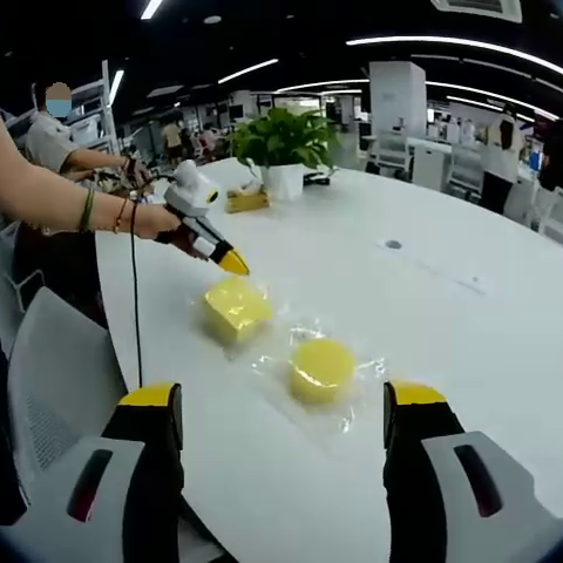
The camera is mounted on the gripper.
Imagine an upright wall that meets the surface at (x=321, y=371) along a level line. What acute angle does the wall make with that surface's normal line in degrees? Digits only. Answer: 3
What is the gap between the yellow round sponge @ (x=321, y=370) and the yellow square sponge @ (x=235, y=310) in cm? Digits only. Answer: 7.4
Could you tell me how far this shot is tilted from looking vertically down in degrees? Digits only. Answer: 53
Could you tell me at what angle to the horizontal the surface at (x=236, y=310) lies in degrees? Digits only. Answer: 2
